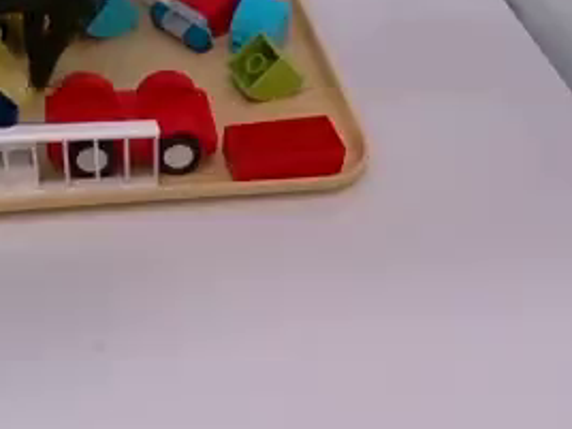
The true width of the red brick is 1.4in.
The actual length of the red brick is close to 2.7in.
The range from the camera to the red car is 18.3in.
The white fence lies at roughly 17.6in from the camera.
